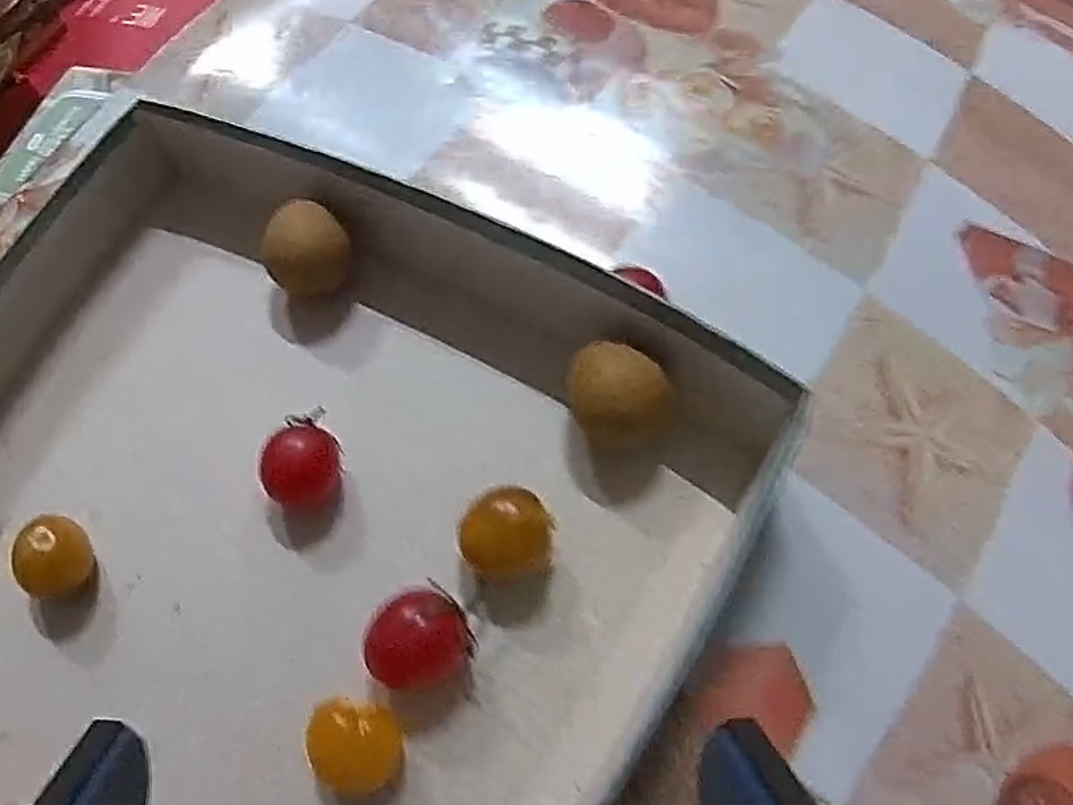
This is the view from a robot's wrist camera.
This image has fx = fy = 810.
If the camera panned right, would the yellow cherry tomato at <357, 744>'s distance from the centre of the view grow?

Yes.

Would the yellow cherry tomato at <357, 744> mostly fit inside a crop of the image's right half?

No.

